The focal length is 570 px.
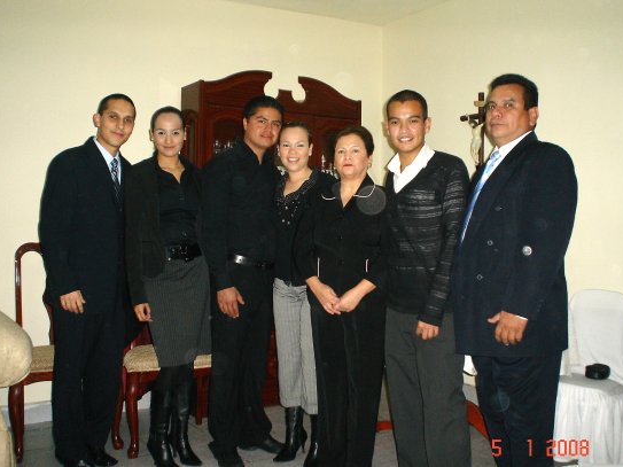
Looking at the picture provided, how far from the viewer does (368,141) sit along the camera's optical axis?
231 centimetres

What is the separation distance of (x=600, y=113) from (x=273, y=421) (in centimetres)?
248

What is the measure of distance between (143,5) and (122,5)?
138 mm

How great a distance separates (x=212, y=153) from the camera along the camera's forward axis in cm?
355

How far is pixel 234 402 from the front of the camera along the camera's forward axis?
2.58 m

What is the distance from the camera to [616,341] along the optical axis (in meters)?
2.78

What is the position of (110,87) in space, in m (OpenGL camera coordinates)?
(-1.27, 0.93, -3.61)

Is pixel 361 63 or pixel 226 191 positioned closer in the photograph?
pixel 226 191

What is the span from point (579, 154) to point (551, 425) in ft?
5.48

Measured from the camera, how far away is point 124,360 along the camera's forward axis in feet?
9.46

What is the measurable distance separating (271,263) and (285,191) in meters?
0.33

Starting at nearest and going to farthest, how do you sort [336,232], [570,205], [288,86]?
[570,205], [336,232], [288,86]

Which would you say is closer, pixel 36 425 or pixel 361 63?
pixel 36 425

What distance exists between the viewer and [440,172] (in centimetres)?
215

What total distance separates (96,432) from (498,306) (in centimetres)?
193

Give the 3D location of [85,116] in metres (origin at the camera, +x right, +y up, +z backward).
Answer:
(-1.41, 0.73, -3.54)

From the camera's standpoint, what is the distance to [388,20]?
4413mm

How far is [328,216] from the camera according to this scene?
2.30 meters

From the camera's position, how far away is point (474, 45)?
3.73 metres

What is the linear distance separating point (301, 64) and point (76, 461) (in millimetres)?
3030

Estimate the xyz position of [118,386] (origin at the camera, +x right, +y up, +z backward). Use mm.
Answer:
(-922, -730, -2718)

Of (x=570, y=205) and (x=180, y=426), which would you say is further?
(x=180, y=426)

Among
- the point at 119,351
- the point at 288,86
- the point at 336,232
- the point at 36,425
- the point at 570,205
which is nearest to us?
the point at 570,205
